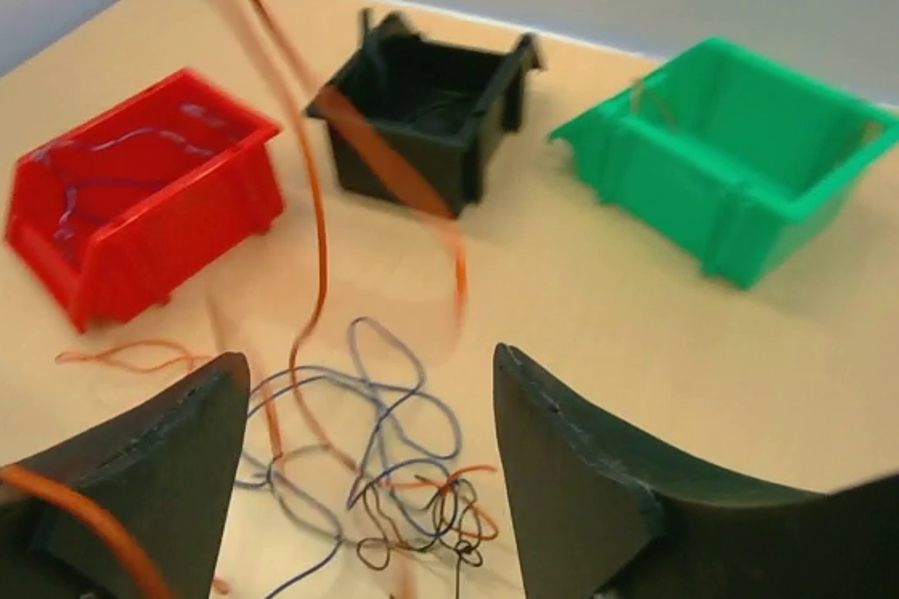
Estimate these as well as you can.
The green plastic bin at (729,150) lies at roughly 46.8cm from the camera.
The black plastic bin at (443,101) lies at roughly 54.8cm from the camera.
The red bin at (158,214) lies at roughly 39.3cm from the camera.
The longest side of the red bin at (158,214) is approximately 19.3cm.
